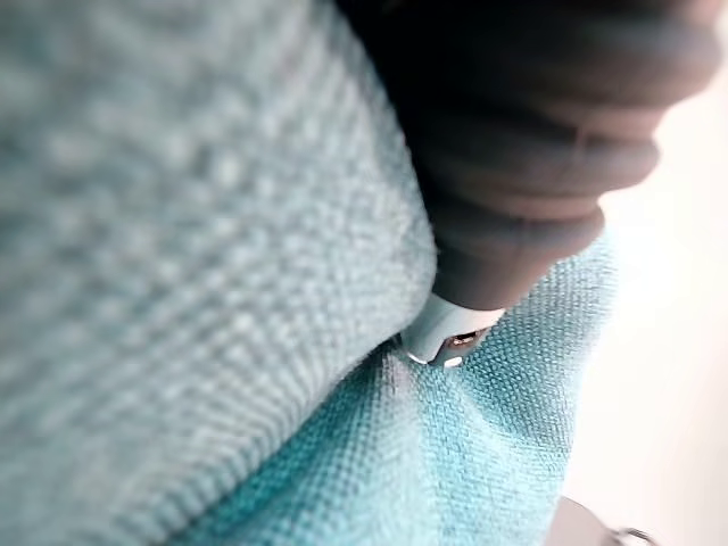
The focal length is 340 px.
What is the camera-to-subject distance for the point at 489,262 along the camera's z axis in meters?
0.06

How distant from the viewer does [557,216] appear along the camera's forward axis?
0.06 metres

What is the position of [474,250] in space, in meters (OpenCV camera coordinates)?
(0.018, -0.006, 0.062)

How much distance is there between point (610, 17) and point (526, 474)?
0.10 meters

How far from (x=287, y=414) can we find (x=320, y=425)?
0.01 m

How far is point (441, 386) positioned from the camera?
0.305ft

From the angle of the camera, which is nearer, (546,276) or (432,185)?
(432,185)

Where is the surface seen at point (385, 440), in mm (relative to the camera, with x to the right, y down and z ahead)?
(2, 33, 70)

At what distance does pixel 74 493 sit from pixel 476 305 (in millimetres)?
68

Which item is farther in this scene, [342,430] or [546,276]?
[546,276]

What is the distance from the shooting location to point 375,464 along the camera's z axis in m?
0.07

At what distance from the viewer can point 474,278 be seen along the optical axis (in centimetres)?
6.7

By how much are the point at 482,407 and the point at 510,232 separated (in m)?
0.06

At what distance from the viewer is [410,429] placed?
0.08 metres

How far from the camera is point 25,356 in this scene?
3.6 centimetres

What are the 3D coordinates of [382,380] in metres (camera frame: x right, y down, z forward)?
(0.002, 0.023, 0.080)

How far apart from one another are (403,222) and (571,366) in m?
0.07

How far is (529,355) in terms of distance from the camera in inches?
3.94

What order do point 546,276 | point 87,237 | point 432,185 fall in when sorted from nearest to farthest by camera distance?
point 87,237 → point 432,185 → point 546,276

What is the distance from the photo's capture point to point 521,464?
0.09 metres

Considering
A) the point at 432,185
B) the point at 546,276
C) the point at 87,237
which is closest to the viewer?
the point at 87,237

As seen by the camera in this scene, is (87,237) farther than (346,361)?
No
